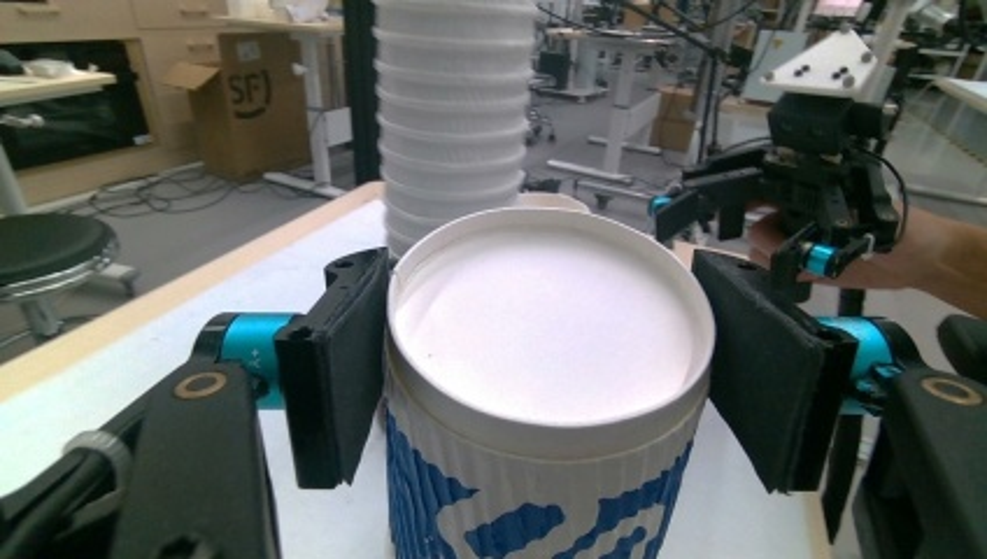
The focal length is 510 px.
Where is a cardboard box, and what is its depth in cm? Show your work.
Pixel: (245, 89)
Edges: (222, 34), (261, 174)
Size in the image = √((261 - 222)² + (174 - 34)²) = 145 px
Physical size ≈ 63.2 cm
Distance = focal length × physical size / size in the image = 510 × 63.2 / 145 = 222.3 cm
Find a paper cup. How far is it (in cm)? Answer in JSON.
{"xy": [550, 317], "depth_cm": 9.4}
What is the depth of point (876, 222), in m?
0.258
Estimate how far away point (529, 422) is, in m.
0.070
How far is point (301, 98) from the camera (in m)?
2.546
